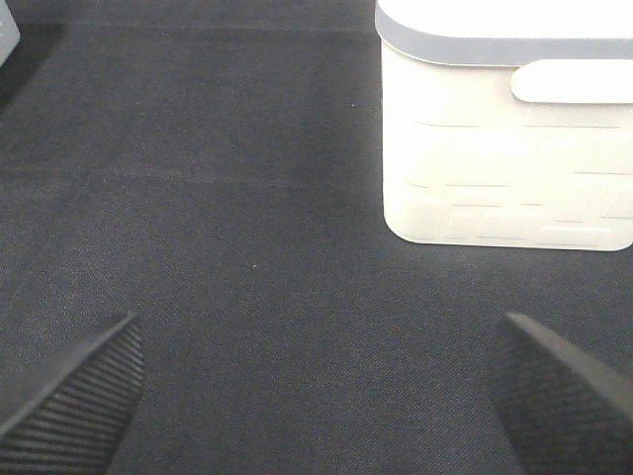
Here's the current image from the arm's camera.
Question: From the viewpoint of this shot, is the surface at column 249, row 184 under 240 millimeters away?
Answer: no

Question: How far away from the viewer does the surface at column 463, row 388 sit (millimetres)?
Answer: 349 millimeters

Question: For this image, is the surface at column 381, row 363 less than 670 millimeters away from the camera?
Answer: yes

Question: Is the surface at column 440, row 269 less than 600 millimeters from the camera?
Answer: yes

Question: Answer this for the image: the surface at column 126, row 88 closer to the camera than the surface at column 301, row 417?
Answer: no

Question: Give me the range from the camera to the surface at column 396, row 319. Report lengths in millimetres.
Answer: 385 millimeters

